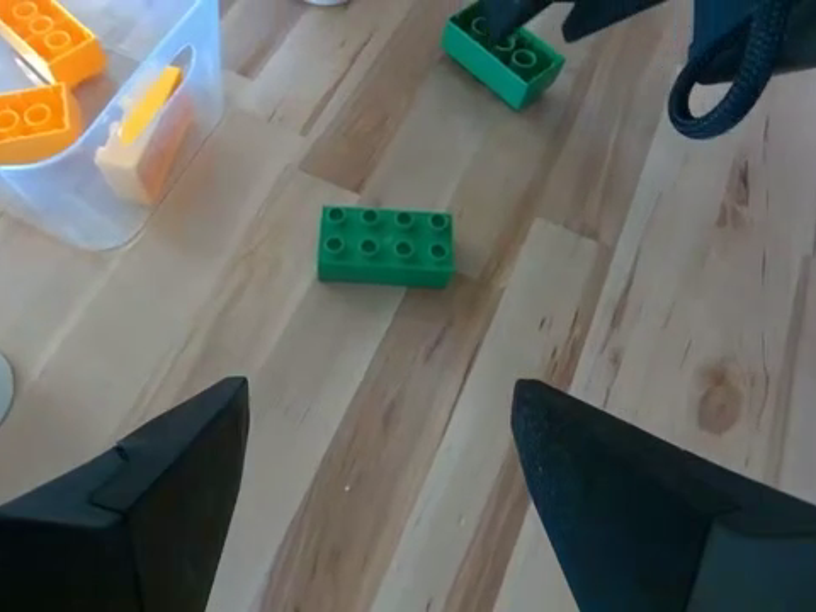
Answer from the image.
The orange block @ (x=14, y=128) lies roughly 0.269 m from the fingertips.
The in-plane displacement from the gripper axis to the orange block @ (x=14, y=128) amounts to 0.177 m to the left and 0.048 m up.
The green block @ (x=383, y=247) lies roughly 0.160 m from the fingertips.
